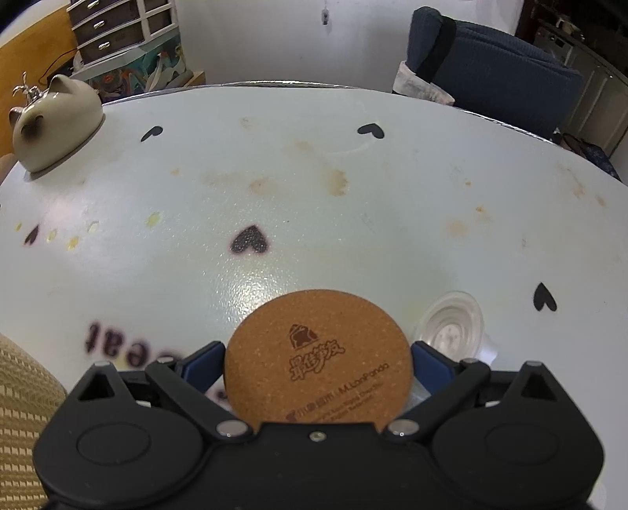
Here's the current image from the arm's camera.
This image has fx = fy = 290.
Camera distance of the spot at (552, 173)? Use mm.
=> Approx. 255 millimetres.
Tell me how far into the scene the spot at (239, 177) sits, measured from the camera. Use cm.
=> Approx. 23.8 centimetres.
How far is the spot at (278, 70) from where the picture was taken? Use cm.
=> Approx. 85.6 centimetres.
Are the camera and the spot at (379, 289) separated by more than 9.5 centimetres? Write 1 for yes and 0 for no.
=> 1
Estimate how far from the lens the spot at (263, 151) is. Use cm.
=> Approx. 25.5 centimetres.
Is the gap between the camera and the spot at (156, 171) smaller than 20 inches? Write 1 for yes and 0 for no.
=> 1
